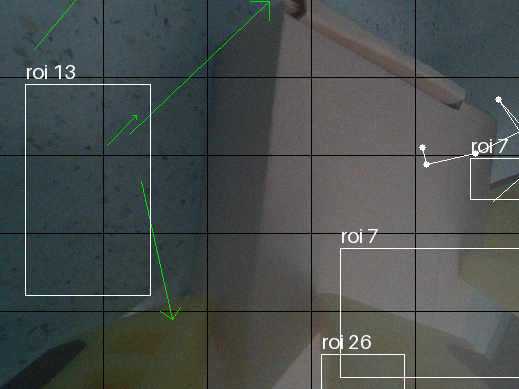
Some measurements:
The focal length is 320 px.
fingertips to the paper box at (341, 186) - 43 mm
